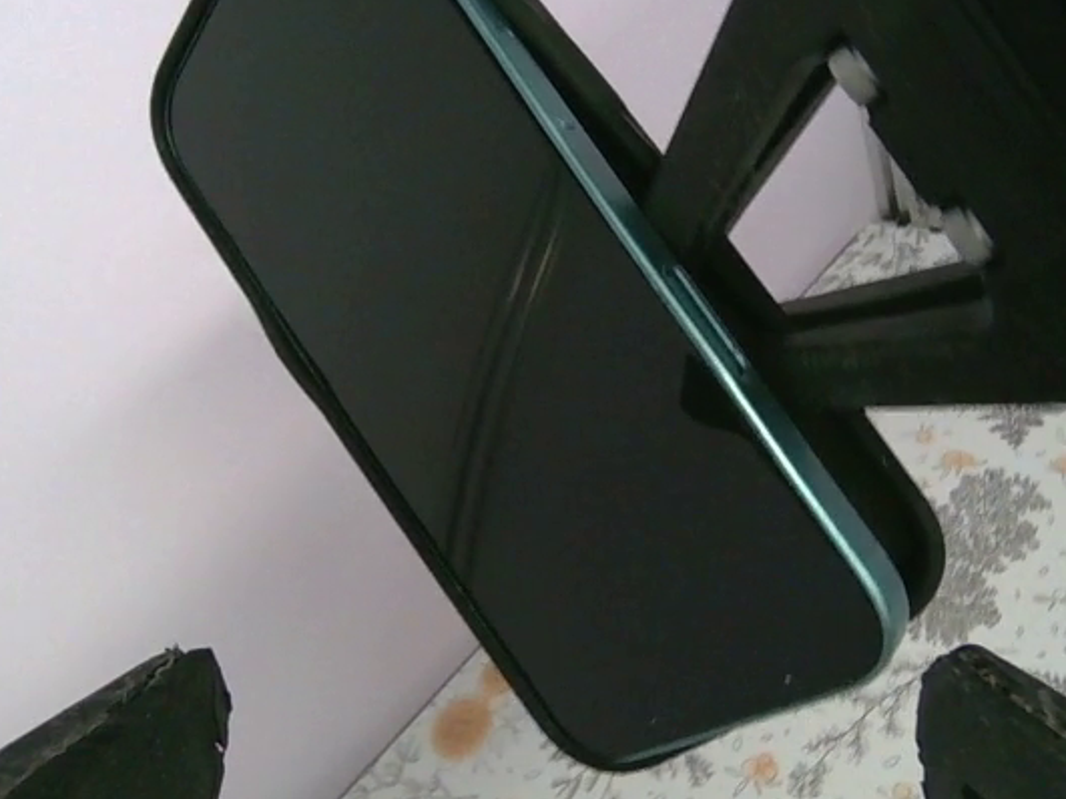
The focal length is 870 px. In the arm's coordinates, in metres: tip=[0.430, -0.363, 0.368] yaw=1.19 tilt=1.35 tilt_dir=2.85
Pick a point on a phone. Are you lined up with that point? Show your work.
Phone: pixel (663, 567)
Where the gripper would land, going straight down: below the image
Offset right in the image ≈ 0.007 m
Offset up in the image ≈ 0.031 m
Image right, in the arm's axes = (cos(yaw), sin(yaw)) = (cos(1.19), sin(1.19)) = (0.372, 0.928)
Image up, in the arm's axes = (-sin(yaw), cos(yaw)) = (-0.928, 0.372)
Move = offset right * image right + offset up * image up = 0.007 * (0.372, 0.928) + 0.031 * (-0.928, 0.372) = (-0.026, 0.018) m
Target = tip + move = (0.430, -0.363) + (-0.026, 0.018) = (0.404, -0.345) m
Distance to move = sqrt((-0.026)^2 + 0.018^2) = 0.032 m
Lined up (within 0.02 m)? 0.032 >= 0.02, so no
